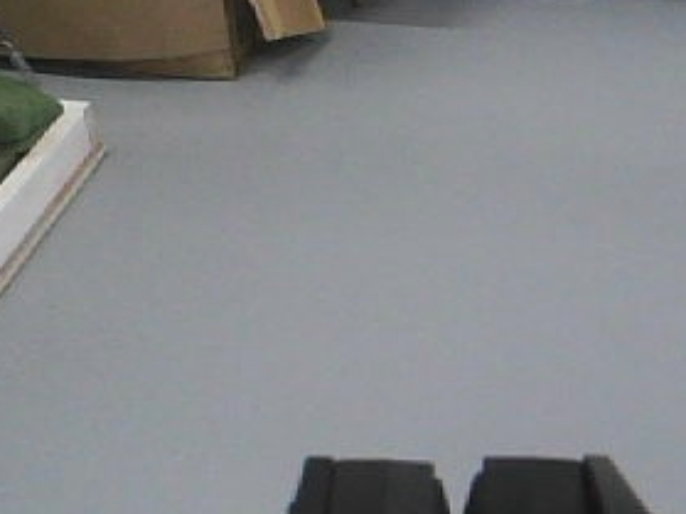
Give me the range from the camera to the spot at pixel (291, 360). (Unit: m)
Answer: 1.63 metres
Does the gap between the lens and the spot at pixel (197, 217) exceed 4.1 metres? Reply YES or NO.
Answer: NO
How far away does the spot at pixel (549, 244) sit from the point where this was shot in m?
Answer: 1.84 metres
